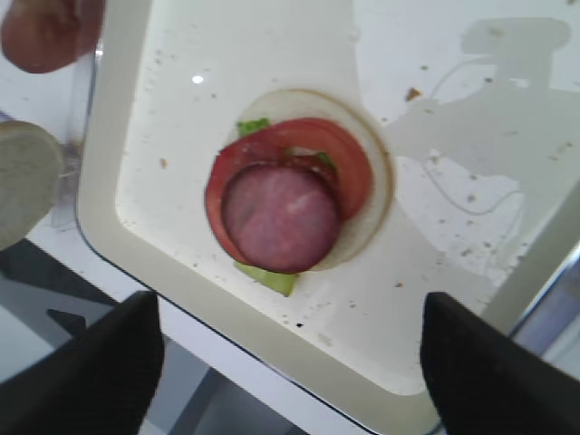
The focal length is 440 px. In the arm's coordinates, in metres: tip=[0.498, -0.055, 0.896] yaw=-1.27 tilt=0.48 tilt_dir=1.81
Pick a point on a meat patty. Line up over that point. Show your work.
Meat patty: at (281, 213)
Spot straight below the gripper: (400, 198)
Offset right in the image: about -0.046 m
Offset up in the image: about -0.003 m
Image right, in the arm's axes = (cos(yaw), sin(yaw)) = (cos(-1.27), sin(-1.27)) = (0.296, -0.955)
Image up, in the arm's axes = (-sin(yaw), cos(yaw)) = (0.955, 0.296)
Move = offset right * image right + offset up * image up = -0.046 * (0.296, -0.955) + (-0.003) * (0.955, 0.296) = (-0.016, 0.043) m
Goal = tip + move = (0.498, -0.055) + (-0.016, 0.043) = (0.482, -0.012) m
Length of the move = sqrt((-0.016)^2 + 0.043^2) = 0.046 m
Lined up to begin with (within 0.02 m)? 0.046 >= 0.02, so no
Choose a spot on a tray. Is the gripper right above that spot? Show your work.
Tray: at (480, 227)
Spot straight below the gripper: (400, 198)
Offset right in the image: about 0.037 m
Offset up in the image: about -0.008 m
Image right, in the arm's axes = (cos(yaw), sin(yaw)) = (cos(-1.27), sin(-1.27)) = (0.296, -0.955)
Image up, in the arm's axes = (-sin(yaw), cos(yaw)) = (0.955, 0.296)
Move = offset right * image right + offset up * image up = 0.037 * (0.296, -0.955) + (-0.008) * (0.955, 0.296) = (0.003, -0.038) m
Goal = tip + move = (0.498, -0.055) + (0.003, -0.038) = (0.501, -0.093) m
Length of the move = sqrt(0.003^2 + (-0.038)^2) = 0.038 m
Lined up (within 0.02 m)? 0.038 >= 0.02, so no
